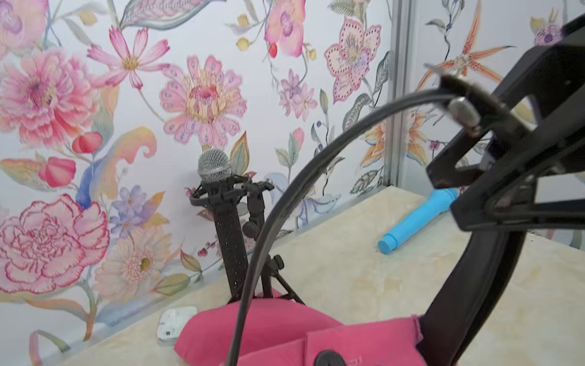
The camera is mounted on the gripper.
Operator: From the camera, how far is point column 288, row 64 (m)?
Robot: 0.616 metres
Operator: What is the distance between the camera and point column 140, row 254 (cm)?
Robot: 50.6 centimetres
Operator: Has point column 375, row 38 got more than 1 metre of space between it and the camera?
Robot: no
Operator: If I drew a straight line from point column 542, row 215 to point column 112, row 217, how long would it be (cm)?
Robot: 49.5 centimetres
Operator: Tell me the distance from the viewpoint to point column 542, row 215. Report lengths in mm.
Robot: 159 millimetres
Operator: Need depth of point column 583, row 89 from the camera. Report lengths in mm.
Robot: 148 millimetres
